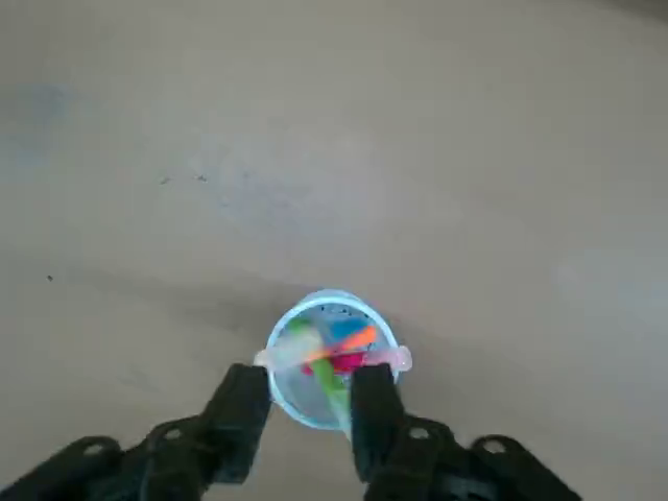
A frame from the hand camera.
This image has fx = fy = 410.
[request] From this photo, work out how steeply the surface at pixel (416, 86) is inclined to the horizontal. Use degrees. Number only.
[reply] 0
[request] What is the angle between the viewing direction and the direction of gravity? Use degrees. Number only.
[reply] 1
